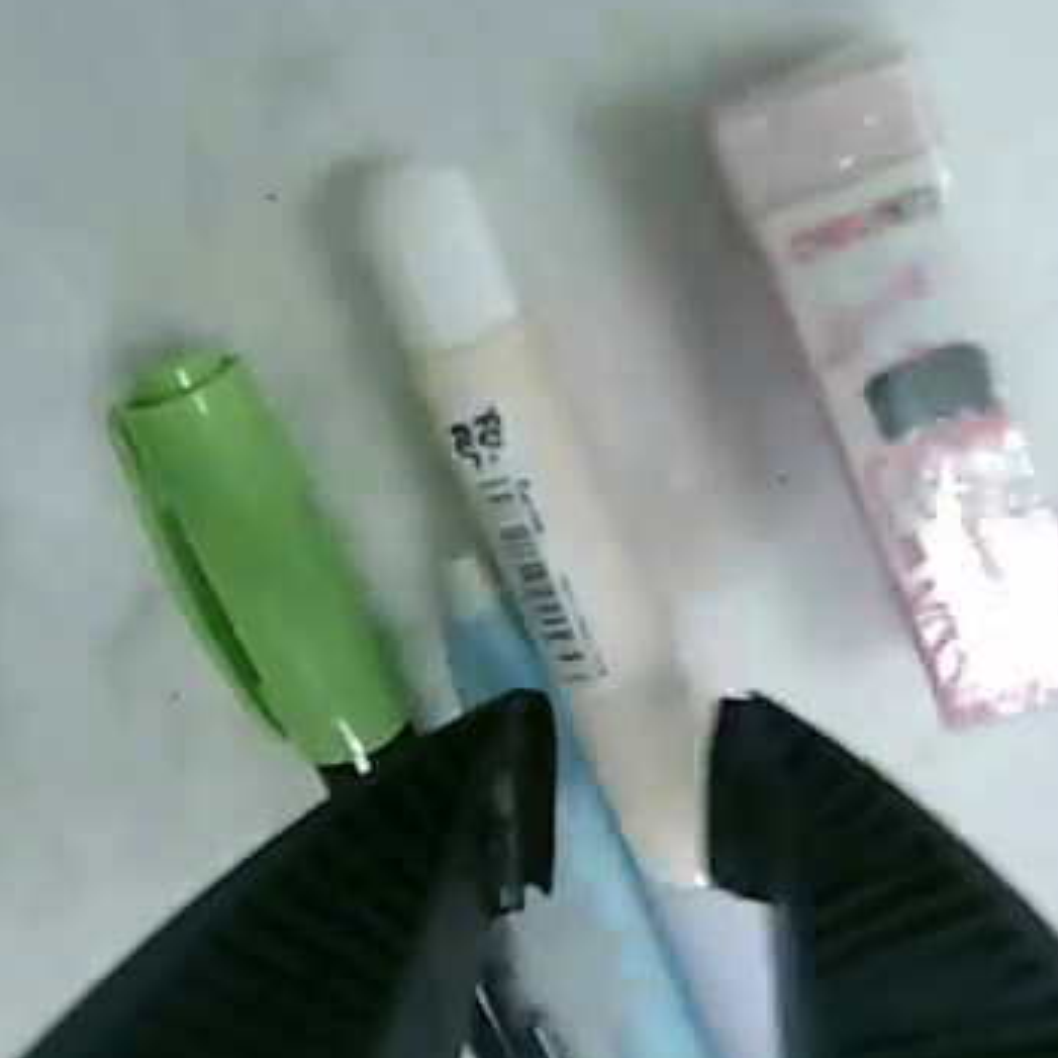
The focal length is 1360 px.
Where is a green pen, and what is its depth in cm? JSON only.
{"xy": [250, 556], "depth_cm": 13.8}
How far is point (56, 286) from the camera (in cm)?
13.3
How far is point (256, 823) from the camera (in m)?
0.158
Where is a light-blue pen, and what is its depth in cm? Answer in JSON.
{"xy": [647, 989], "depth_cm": 16.0}
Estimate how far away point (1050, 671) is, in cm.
13.3
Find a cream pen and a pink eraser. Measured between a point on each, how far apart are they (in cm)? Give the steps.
Cream pen: at (492, 492), depth ≈ 13.5 cm
Pink eraser: at (923, 389), depth ≈ 12.3 cm
Offset in the image plane ≈ 4.1 cm
Depth offset = 13.5 − 12.3 = 1.2 cm
Distance = √(offset in the image plane² + depth offset²) = √(4.1² + 1.2²) = 4.3 cm
